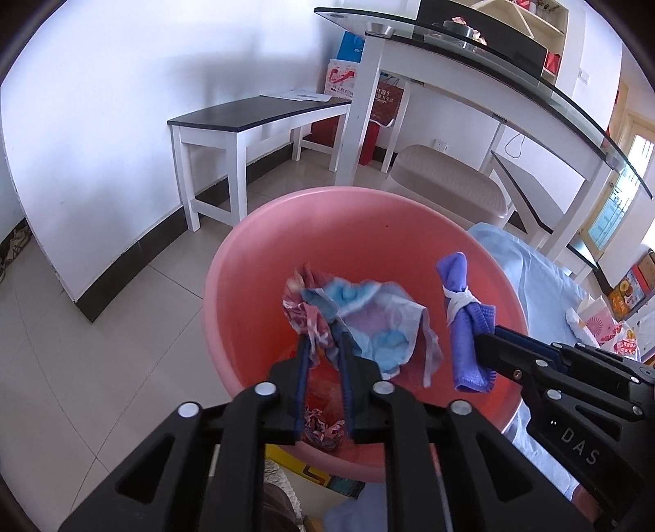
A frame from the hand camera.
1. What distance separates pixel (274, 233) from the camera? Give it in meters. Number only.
0.193
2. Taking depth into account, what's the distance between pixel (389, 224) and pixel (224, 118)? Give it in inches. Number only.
26.0
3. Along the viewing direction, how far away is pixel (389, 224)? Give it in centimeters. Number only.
23.4
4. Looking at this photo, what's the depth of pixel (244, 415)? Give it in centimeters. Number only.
6.2
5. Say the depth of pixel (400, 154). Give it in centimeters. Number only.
48.5
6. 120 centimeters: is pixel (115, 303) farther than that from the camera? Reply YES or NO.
NO.
